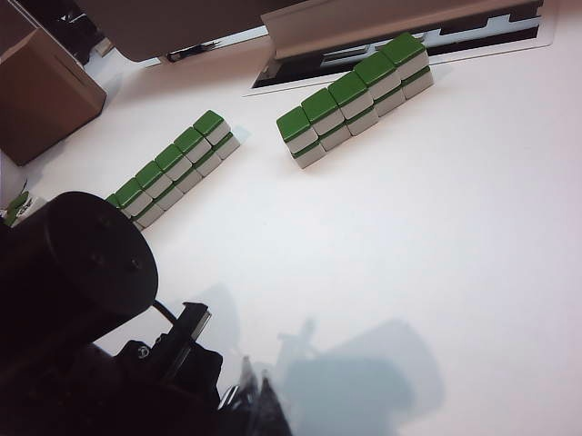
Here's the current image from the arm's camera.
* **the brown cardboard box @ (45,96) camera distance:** 82.2 cm.
